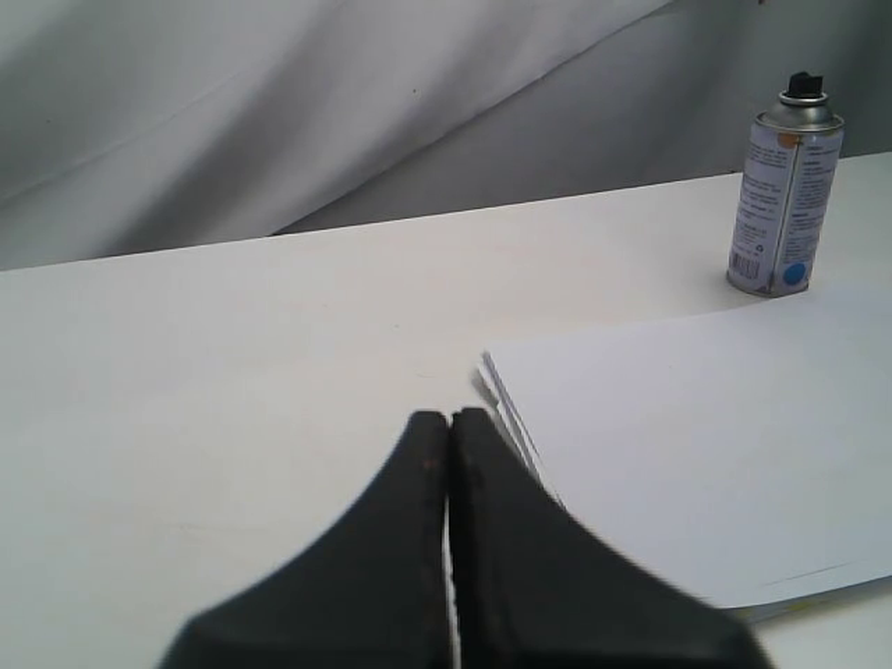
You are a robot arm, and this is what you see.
Measure longest side of the can near column 785, row 195. Measure in inches. No need to be exact. Digits only. Answer: 6
So how far away from us is the can near column 785, row 195 in this picture? Measure in inches. No need to be exact. Digits only. Answer: 20
